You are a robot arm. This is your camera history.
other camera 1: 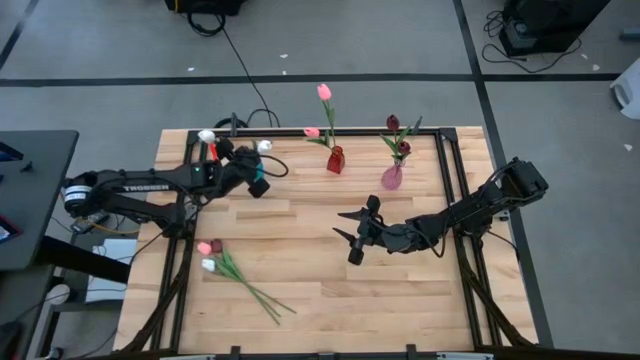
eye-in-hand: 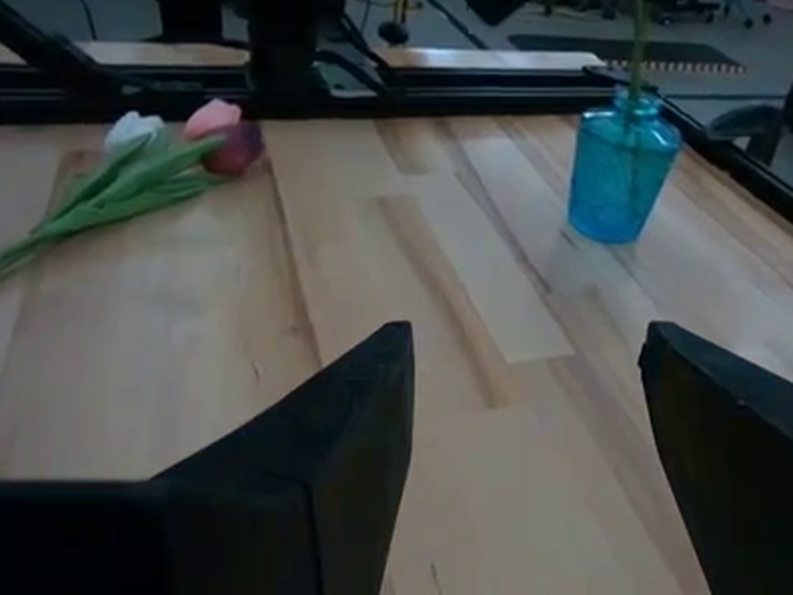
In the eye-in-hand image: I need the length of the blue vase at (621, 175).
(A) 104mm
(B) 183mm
A
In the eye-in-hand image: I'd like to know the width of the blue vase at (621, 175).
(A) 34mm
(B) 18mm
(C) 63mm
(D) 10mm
C
